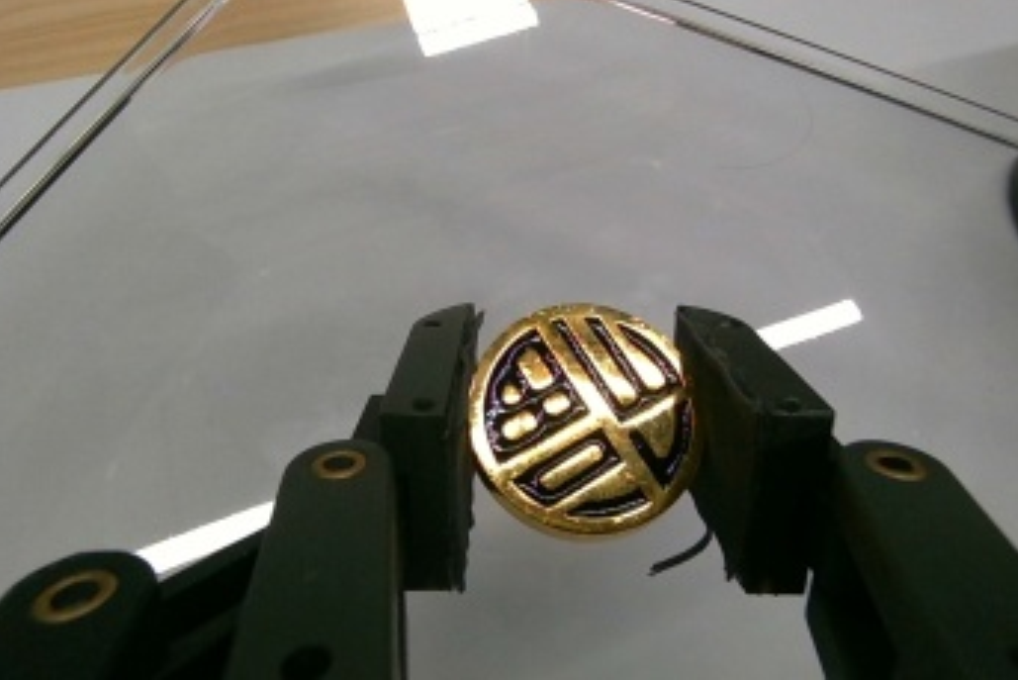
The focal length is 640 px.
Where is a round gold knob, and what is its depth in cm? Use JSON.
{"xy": [580, 414], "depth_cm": 9.0}
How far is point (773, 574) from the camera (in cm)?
7.9
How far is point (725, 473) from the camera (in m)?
0.08
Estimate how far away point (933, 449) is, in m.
0.17
